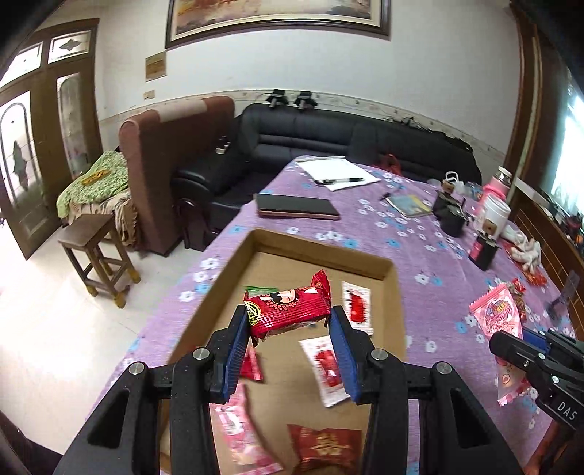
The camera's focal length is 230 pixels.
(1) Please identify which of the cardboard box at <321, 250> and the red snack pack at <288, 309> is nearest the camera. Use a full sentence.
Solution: In the depth comparison of the cardboard box at <321, 250> and the red snack pack at <288, 309>, the closer one is the red snack pack.
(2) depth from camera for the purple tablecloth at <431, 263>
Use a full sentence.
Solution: Along the camera's viewing axis, the purple tablecloth at <431, 263> is 34 cm out.
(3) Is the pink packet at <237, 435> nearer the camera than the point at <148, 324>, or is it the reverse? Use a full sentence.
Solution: Weighing the pink packet at <237, 435> against the point at <148, 324> for camera distance, the nearer is the pink packet at <237, 435>.
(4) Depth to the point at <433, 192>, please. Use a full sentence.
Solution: From where the picture was taken, the point at <433, 192> is about 57 cm away.
